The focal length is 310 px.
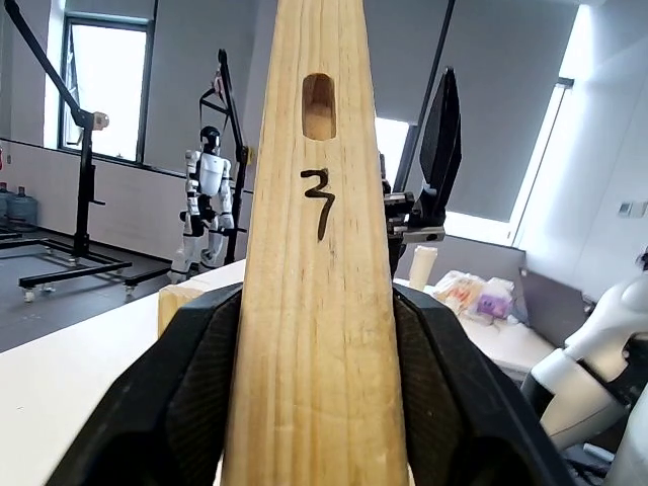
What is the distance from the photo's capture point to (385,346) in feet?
0.246

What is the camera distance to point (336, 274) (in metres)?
0.081

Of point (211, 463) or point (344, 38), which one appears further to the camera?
point (344, 38)

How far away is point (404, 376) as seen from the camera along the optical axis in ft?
0.249

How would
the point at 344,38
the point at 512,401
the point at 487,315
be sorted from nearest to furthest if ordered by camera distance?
the point at 512,401
the point at 344,38
the point at 487,315

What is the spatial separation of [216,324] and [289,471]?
0.114ft

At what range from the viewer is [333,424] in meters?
0.068

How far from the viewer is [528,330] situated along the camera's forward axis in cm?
105.9

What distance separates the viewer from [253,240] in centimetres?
8.7

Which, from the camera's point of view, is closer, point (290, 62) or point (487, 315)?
point (290, 62)

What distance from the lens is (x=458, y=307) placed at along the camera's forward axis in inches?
42.04

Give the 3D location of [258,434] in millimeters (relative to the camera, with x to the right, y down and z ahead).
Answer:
(-14, 37, 68)

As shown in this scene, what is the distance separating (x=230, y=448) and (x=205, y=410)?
1.3 centimetres

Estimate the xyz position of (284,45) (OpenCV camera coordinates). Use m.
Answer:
(-0.014, -0.078, 0.109)

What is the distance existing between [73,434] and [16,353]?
0.204m

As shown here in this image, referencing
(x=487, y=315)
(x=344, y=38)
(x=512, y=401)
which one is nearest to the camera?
(x=512, y=401)

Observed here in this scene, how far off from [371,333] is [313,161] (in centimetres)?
5.4

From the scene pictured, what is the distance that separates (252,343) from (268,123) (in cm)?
7.0

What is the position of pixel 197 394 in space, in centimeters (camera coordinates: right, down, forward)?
(-2.5, 2.6, 6.1)

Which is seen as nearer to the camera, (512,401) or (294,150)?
(512,401)

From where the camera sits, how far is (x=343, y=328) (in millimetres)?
76

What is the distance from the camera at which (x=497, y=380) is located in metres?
0.057
